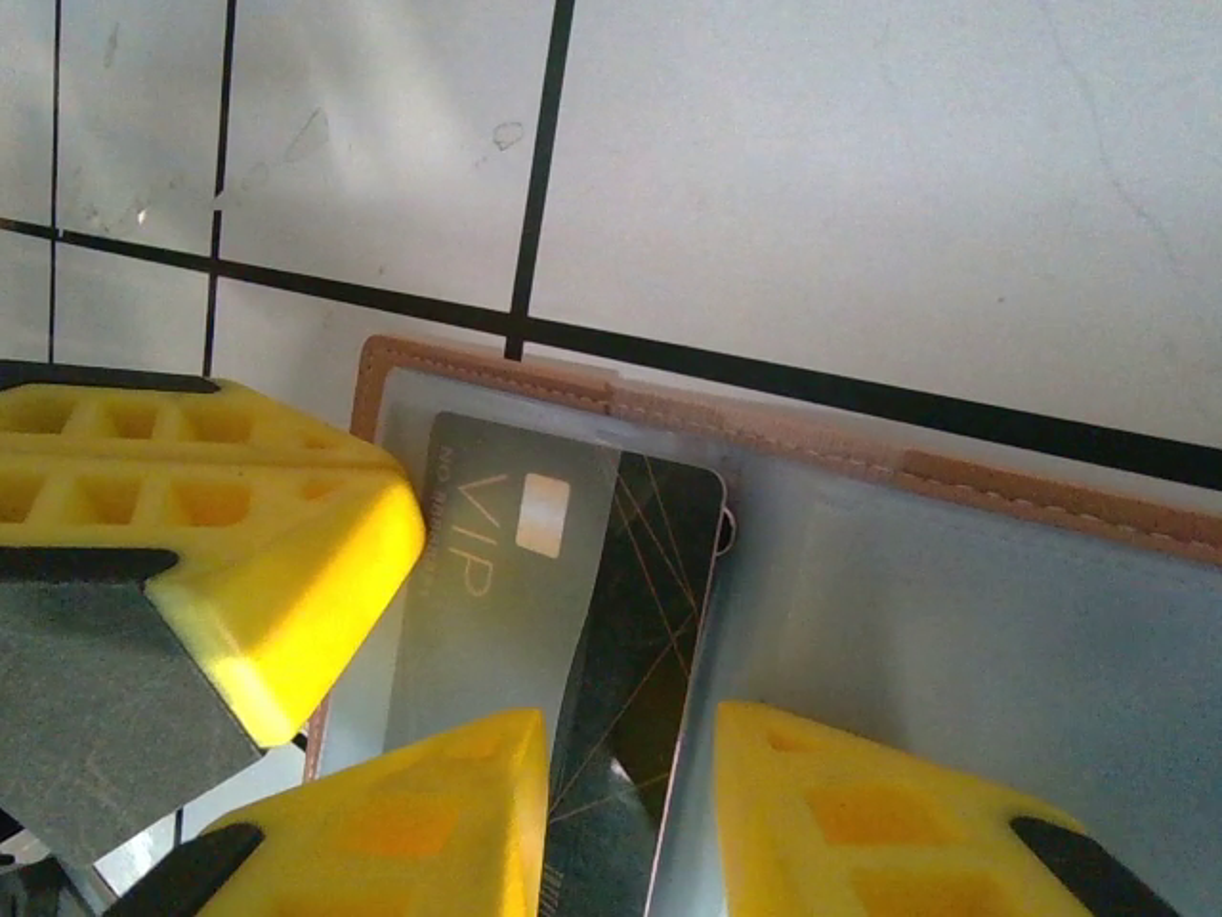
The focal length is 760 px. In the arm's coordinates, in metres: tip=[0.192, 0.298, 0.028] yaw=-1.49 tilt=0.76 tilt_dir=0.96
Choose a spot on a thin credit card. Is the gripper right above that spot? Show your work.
Thin credit card: pixel (558, 587)
Where the gripper would land: (666, 723)
Error right in the picture ≈ -0.018 m
Error up in the picture ≈ 0.017 m
Picture right, in the arm's axes = (cos(yaw), sin(yaw)) = (cos(-1.49), sin(-1.49)) = (0.081, -0.997)
Picture up, in the arm's axes = (-sin(yaw), cos(yaw)) = (0.997, 0.081)
Move = error right · picture right + error up · picture up = -0.018 · (0.081, -0.997) + 0.017 · (0.997, 0.081) = (0.015, 0.019) m
New position = tip + move = (0.192, 0.298) + (0.015, 0.019) = (0.207, 0.317) m
Length of the move = √(0.015² + 0.019²) = 0.024 m
Lined up (within 0.02 m)? 0.024 ≥ 0.02, so no
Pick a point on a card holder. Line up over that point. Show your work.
Card holder: pixel (999, 621)
Where the gripper would land: (666, 723)
Error right in the picture ≈ 0.039 m
Error up in the picture ≈ 0.017 m
Picture right, in the arm's axes = (cos(yaw), sin(yaw)) = (cos(-1.49), sin(-1.49)) = (0.081, -0.997)
Picture up, in the arm's axes = (-sin(yaw), cos(yaw)) = (0.997, 0.081)
Move = error right · picture right + error up · picture up = 0.039 · (0.081, -0.997) + 0.017 · (0.997, 0.081) = (0.020, -0.038) m
New position = tip + move = (0.192, 0.298) + (0.020, -0.038) = (0.212, 0.260) m
Length of the move = √(0.020² + (-0.038)²) = 0.043 m
Already lined up (within 0.02 m)? 0.043 ≥ 0.02, so no
